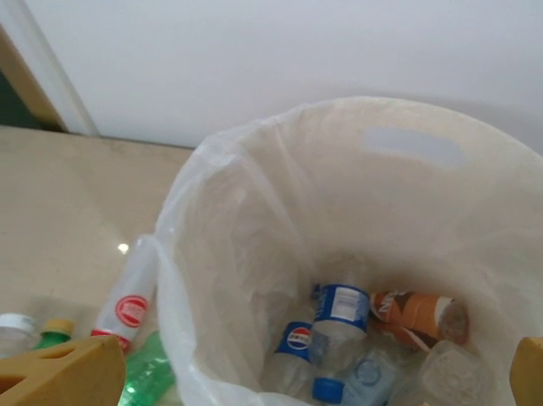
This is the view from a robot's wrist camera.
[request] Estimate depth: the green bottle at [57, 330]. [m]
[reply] 0.450
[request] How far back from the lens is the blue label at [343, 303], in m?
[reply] 0.410
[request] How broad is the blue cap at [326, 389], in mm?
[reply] 30
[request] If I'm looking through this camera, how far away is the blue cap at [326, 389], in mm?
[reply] 377
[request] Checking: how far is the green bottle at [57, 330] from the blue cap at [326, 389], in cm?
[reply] 32.2
